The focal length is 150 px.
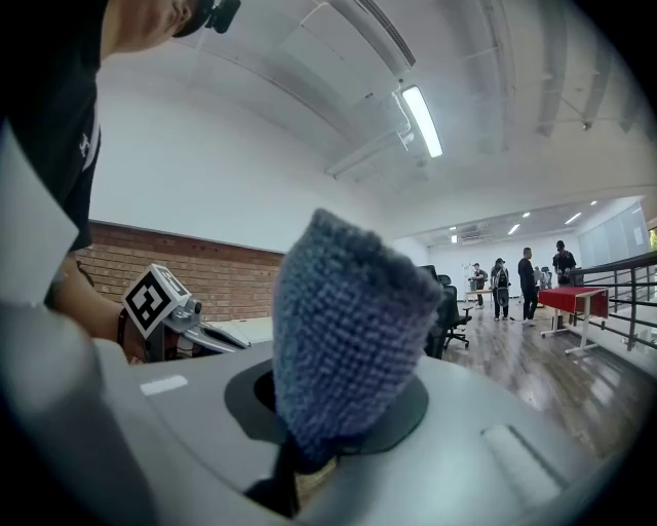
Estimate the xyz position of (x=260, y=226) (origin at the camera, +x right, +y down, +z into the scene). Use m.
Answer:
(-0.698, -0.358, 1.447)

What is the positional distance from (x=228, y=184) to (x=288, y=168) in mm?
795

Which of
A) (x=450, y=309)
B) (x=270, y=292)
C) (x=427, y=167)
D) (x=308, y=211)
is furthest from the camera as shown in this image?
(x=427, y=167)

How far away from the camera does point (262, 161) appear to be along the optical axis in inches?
57.95

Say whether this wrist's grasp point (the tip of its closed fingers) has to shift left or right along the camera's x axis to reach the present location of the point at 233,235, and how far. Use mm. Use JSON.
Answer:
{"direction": "left", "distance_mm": 867}

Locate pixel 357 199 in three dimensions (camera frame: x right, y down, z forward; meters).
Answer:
(0.507, -1.171, 2.759)

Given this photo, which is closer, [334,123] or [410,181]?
[334,123]

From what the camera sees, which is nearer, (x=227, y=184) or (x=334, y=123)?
(x=227, y=184)

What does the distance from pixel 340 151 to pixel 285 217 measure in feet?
4.903

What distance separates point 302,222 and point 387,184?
2.261 m

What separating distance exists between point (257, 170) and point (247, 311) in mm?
1468

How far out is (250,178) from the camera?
1.387m

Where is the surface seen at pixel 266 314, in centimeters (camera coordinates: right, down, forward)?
(-65.6, 53.5, 148.1)

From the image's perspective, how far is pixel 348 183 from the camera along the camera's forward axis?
2.614m

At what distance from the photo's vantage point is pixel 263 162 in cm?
148.4

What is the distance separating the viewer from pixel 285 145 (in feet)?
5.585

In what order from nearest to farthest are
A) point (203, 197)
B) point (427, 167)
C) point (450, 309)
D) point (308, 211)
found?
1. point (450, 309)
2. point (203, 197)
3. point (308, 211)
4. point (427, 167)

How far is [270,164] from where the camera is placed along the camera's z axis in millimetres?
1547

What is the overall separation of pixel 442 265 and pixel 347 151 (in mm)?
4904

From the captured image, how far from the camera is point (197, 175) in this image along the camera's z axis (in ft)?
3.337

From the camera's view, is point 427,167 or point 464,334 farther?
point 427,167

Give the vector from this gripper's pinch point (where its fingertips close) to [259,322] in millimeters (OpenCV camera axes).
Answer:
(-591, 446, 1085)

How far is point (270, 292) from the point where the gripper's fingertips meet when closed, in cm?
159.2

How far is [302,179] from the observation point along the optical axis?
1865mm

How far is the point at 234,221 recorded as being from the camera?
4.172 feet

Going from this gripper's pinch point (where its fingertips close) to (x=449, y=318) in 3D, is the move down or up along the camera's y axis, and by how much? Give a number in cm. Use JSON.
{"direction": "down", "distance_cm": 28.4}

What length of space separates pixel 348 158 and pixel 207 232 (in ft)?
6.316
